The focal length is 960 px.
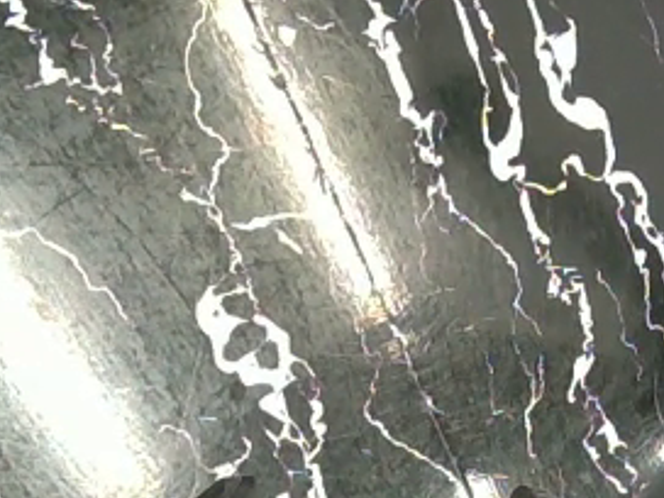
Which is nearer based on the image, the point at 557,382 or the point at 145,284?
the point at 145,284

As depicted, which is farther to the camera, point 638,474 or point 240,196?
point 638,474

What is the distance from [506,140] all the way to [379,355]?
9.6 centimetres

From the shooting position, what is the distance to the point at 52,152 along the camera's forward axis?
0.274 metres

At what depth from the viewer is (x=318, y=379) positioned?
32.7cm

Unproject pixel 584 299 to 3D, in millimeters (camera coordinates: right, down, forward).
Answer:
(107, 21, 397)

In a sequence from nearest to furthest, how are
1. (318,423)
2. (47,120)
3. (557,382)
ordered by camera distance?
(47,120) → (318,423) → (557,382)

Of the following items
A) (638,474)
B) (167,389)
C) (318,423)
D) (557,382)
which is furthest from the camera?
(638,474)

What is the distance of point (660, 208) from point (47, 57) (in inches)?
10.56

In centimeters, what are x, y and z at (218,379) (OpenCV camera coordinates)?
(-3.6, 4.2, 30.6)

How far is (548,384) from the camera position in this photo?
1.277 feet

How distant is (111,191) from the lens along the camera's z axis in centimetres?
28.4

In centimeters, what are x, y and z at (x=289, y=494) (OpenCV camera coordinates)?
(-1.5, 8.5, 32.3)

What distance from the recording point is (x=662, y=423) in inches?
17.06

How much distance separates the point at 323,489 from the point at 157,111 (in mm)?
140

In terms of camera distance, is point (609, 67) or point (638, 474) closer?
point (609, 67)

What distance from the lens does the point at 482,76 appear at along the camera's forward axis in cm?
35.7

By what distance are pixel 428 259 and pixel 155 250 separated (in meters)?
0.105

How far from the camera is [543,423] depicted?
0.389 metres

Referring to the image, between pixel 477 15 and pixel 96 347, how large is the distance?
18.0cm

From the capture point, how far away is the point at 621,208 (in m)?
0.405

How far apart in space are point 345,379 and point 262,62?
10.9cm

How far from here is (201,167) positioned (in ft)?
0.980
